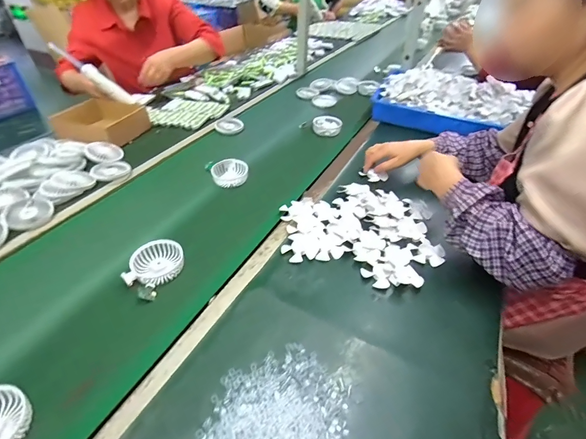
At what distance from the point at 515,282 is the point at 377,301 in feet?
0.70

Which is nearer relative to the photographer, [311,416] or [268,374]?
[311,416]

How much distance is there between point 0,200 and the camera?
688 mm

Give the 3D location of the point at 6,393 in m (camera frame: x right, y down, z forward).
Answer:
(-0.369, 0.224, 0.420)

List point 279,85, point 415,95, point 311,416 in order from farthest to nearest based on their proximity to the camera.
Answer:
point 279,85 → point 415,95 → point 311,416

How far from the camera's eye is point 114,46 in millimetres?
1177

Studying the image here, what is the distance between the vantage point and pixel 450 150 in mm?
794

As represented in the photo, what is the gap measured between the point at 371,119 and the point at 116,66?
961 mm

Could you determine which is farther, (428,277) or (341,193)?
(341,193)

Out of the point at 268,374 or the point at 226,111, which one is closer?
the point at 268,374

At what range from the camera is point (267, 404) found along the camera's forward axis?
41.4cm

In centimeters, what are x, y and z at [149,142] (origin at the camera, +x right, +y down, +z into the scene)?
(-41.1, -22.0, 93.2)

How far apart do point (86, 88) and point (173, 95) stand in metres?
0.27

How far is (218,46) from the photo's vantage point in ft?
3.92

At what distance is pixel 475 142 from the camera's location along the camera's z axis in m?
0.81

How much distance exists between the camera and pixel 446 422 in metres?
0.42

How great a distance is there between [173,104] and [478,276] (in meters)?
1.03

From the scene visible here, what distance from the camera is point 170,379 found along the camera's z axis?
0.44 metres

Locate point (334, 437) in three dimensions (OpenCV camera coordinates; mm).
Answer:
(50, 265, 395)

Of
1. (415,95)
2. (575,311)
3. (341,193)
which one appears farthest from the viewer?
(415,95)

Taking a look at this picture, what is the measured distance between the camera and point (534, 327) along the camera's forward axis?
25.22 inches

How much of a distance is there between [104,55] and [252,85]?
1.780 feet

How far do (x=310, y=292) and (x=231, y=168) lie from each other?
0.41 meters
